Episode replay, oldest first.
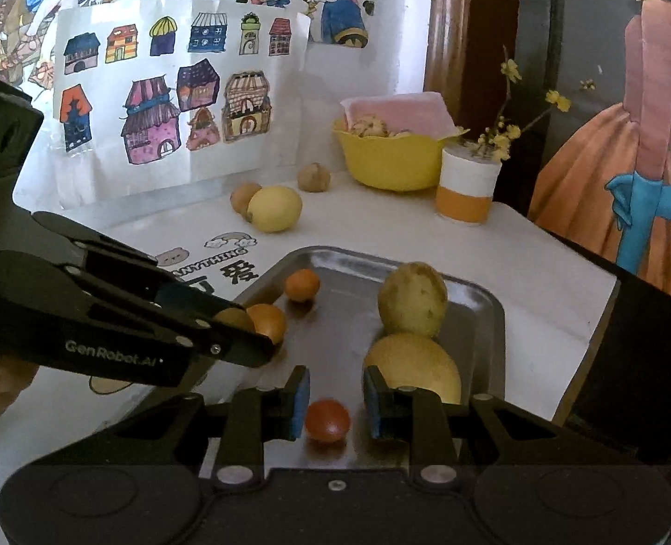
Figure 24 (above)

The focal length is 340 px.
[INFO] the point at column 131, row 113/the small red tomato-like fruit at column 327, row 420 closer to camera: The small red tomato-like fruit at column 327, row 420
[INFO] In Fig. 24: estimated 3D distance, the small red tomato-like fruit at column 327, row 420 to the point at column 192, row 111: 40.2 cm
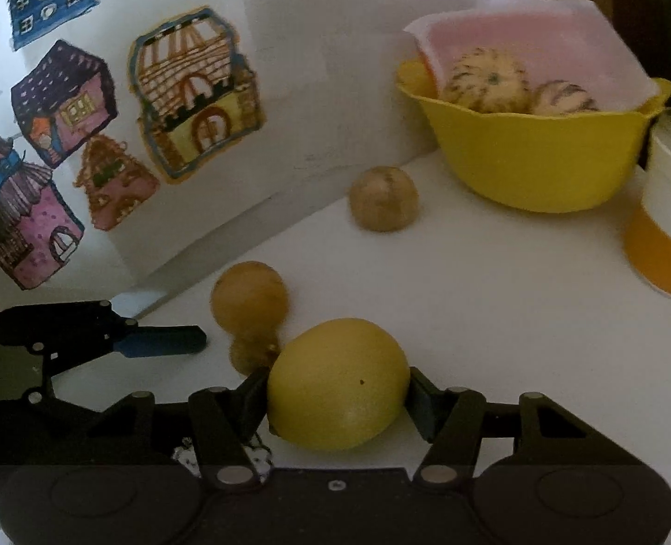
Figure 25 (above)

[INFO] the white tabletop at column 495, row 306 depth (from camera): 18.5 cm
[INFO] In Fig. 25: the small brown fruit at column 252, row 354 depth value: 17.2 cm
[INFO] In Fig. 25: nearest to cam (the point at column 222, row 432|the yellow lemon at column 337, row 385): The point at column 222, row 432
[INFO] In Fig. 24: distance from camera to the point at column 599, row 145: 53.1 cm
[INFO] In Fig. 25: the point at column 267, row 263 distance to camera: 25.4 cm
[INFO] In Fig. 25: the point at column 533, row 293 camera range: 18.3 cm
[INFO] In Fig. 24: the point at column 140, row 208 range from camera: 41.4 cm
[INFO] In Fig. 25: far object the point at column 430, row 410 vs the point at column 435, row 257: The point at column 435, row 257
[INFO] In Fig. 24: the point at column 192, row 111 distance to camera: 38.5 cm
